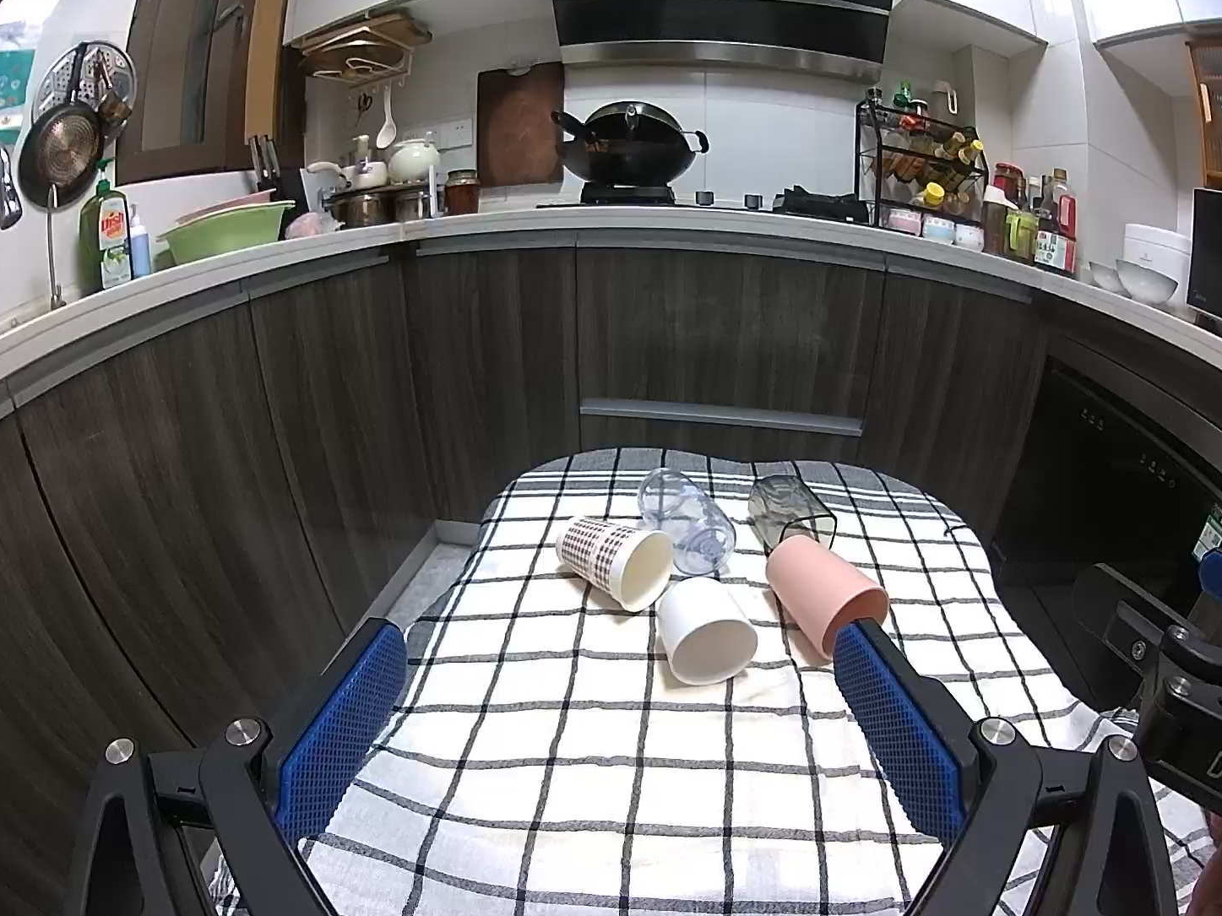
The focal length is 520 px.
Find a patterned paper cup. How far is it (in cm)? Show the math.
Location: (616, 561)
Endpoints: (594, 586), (636, 528)
Span in the image = sqrt((636 - 594)**2 + (586 - 528)**2) = 72 px
True span ~ 6.2 cm
Depth = focal length * true span / span in the image = 520 * 6.2 / 72 = 44.8 cm
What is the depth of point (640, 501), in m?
0.548
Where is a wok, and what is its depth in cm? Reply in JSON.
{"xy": [627, 148], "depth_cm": 95.1}
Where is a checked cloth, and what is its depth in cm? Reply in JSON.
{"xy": [593, 747], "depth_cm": 32.3}
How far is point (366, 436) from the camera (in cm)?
93.6
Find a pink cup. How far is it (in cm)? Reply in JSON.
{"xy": [825, 595], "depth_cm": 38.0}
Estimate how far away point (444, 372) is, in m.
1.083
